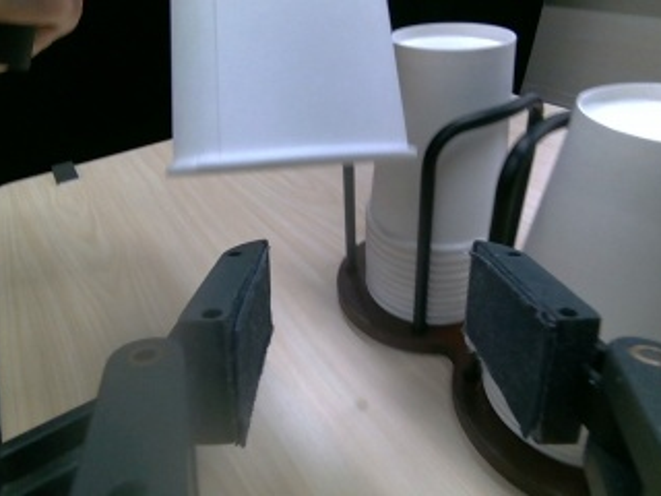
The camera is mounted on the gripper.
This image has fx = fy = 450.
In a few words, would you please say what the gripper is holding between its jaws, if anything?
Nothing; its jaws are open.
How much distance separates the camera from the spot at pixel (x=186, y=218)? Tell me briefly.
Looks like 37.7 centimeters.
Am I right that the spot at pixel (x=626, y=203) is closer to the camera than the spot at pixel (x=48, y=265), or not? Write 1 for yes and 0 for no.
1
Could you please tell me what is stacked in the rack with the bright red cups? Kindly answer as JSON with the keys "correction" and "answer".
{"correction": "The cups are white, not bright red.", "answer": "More white cups are stacked in the rack."}
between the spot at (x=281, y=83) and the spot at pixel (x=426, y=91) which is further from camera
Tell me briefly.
The spot at pixel (x=426, y=91) lies farther out.
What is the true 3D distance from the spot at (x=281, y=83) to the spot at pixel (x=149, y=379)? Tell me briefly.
Around 8.4 centimeters, point to point.
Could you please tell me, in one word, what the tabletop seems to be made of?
Wood
